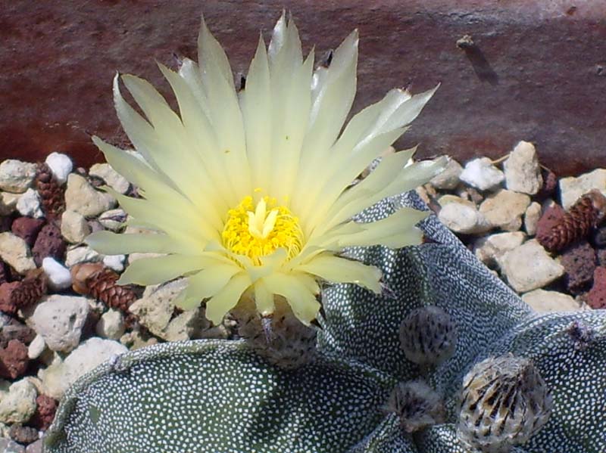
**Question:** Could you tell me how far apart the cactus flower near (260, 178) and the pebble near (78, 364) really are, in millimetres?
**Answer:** 85

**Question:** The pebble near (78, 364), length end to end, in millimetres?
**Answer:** 20

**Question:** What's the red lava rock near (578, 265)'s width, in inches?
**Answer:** 0.3

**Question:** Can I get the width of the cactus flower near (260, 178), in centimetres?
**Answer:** 6.6

